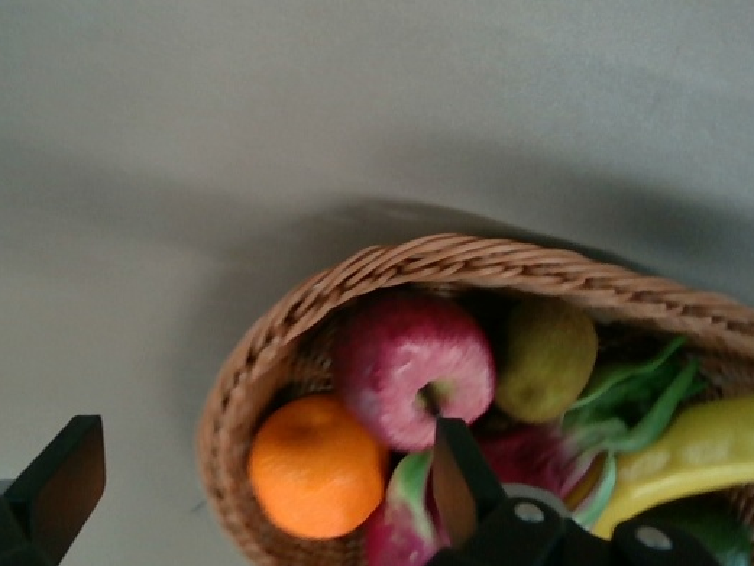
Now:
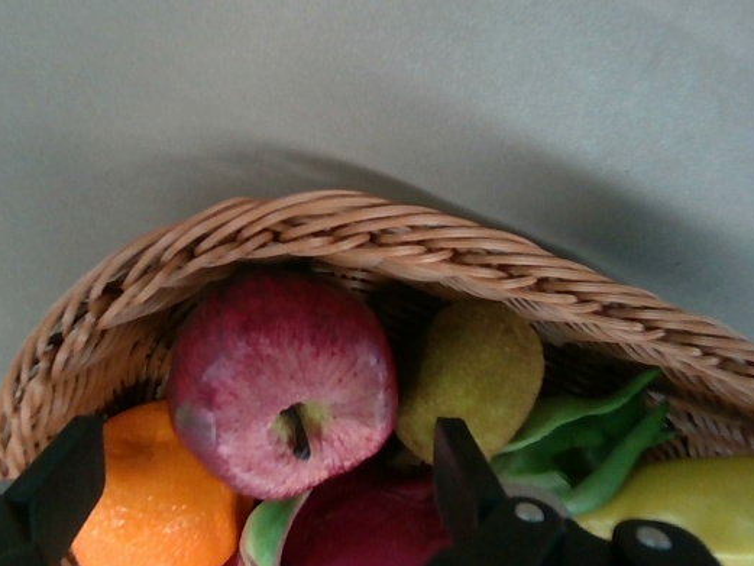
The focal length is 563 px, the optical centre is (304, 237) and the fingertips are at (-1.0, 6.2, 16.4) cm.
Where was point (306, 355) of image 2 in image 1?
[434, 348]
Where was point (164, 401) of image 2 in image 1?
[314, 395]
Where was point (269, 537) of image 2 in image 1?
[416, 479]
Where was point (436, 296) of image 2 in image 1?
[508, 296]
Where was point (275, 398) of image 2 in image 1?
[416, 380]
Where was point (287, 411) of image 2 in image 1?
[423, 388]
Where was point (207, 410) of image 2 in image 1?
[372, 393]
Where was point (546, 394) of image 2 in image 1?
[601, 361]
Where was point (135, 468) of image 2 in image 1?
[307, 443]
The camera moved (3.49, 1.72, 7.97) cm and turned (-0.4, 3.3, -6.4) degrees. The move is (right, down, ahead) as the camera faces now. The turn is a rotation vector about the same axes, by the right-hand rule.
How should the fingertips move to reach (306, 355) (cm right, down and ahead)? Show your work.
In image 1: (434, 348)
Lens distortion: small
Corrected for the turn = (434, 348) rotated by (0.4, -3.3, 6.4) degrees = (387, 355)
Parallax in x = 387 - 306 = 81 px
Pixels from centre = 387 - 304 = 83 px
Depth = (focal length * move right - pixels from centre * move ahead) / parallax = (563 * 3.49 - 83 * 7.97) / 81 = (1964.87 - 661.51) / 81 = 1303.36 / 81 = 16.1 cm
Right of the camera = (x - centre x) * depth / focal length = (306 - 304) * 16.1 / 563 = 0.1 cm
Down from the camera = (y - centre y) * depth / focal length = (355 - 237) * 16.1 / 563 = 3.4 cm
Offset = (right, down, depth) - fingertips = (0.1, 3.4, 16.1) - (-1.0, 6.2, 16.4) = (1.1, -2.8, -0.3) cm
Is that point where the fingertips would close? no
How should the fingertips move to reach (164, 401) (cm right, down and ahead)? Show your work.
In image 1: (314, 395)
Lens distortion: small
Corrected for the turn = (314, 395) rotated by (0.4, -3.3, 6.4) degrees = (264, 389)
Parallax in x = 264 - 164 = 100 px
Pixels from centre = 264 - 304 = -40 px
Depth = (focal length * move right - pixels from centre * move ahead) / parallax = (563 * 3.49 - (-40) * 7.97) / 100 = (1964.87 - (-318.8)) / 100 = 2283.67 / 100 = 22.8 cm
Right of the camera = (x - centre x) * depth / focal length = (164 - 304) * 22.8 / 563 = -5.7 cm
Down from the camera = (y - centre y) * depth / focal length = (401 - 237) * 22.8 / 563 = 6.6 cm
Offset = (right, down, depth) - fingertips = (-5.7, 6.6, 22.8) - (-1.0, 6.2, 16.4) = (-4.7, 0.4, 6.4) cm
Is that point where the fingertips would close? no
